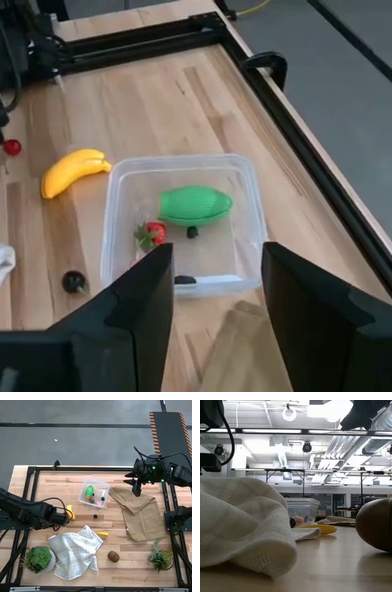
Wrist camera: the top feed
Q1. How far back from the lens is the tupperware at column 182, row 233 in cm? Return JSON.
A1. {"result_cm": 44.1}

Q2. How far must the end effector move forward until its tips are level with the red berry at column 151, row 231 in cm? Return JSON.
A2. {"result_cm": 27.2}

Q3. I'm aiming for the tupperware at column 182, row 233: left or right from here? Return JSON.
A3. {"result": "left"}

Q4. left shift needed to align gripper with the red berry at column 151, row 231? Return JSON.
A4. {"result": true}

